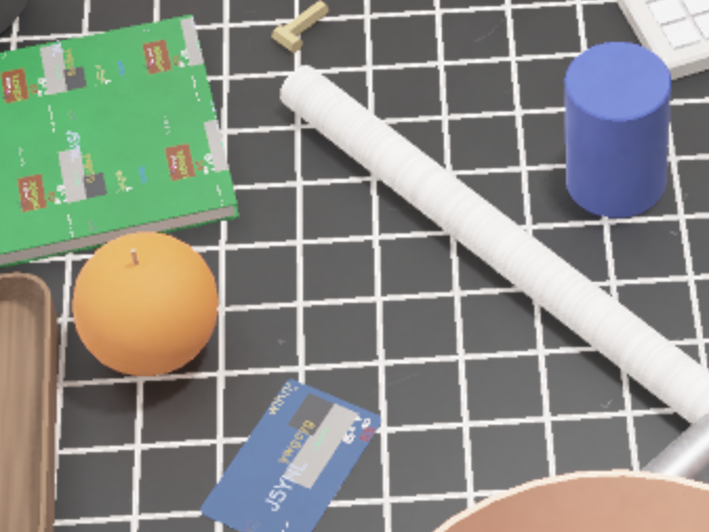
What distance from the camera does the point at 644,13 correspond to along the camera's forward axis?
1.262m

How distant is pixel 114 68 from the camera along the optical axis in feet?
4.162

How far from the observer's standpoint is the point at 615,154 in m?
1.152

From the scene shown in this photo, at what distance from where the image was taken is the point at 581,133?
115.2cm

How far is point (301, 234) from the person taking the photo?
3.945 ft

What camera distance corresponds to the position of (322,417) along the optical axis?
1.131 metres

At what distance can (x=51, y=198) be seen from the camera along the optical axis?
1214 millimetres
